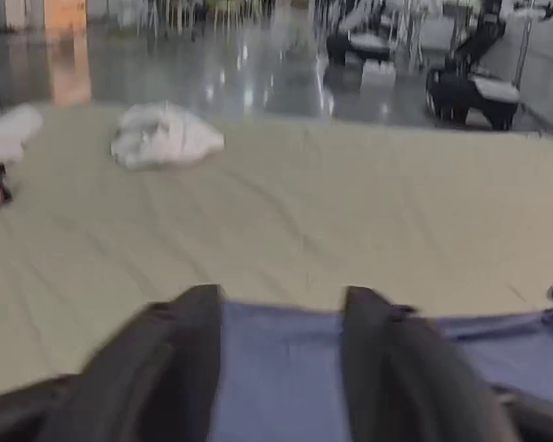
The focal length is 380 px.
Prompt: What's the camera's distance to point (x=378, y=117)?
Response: 251.4 cm.

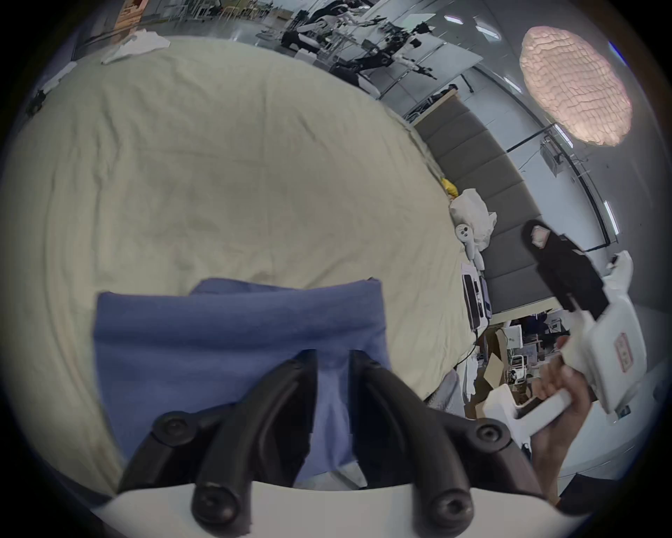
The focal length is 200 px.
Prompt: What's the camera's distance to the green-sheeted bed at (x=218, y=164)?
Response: 18.0 cm.

